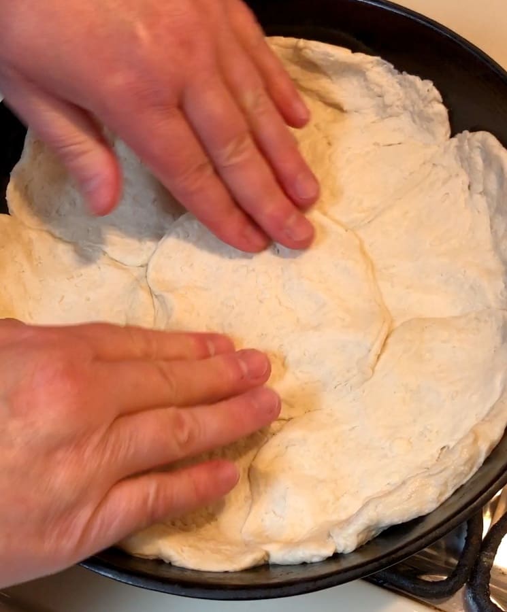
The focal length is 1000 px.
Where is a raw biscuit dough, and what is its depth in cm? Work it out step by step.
Location: (72, 215)
Opposite edges: (11, 180), (169, 226)
Span in the image = √((169 - 11)² + (226 - 180)²) = 165 px
Physical span ≈ 7.0 cm
Depth = focal length · physical span / span in the image = 1000 · 7.0 / 165 = 42.4 cm
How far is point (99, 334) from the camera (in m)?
0.341
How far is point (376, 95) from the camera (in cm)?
41.7
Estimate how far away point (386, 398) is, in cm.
37.5
